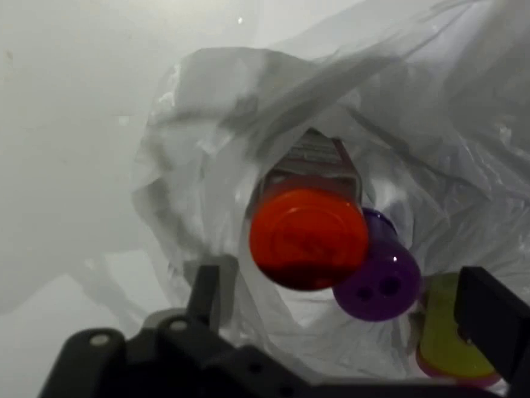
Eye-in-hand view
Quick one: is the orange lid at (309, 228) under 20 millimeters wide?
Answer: No
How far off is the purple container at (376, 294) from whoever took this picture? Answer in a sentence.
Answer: The estimated depth of the purple container at (376, 294) from the camera is 230 millimeters.
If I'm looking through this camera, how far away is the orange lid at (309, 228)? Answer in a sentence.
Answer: The scene depth at the orange lid at (309, 228) is 163 millimeters.
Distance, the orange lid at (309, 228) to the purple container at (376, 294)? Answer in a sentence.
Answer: The orange lid at (309, 228) and the purple container at (376, 294) sit about 87 millimeters from each other.
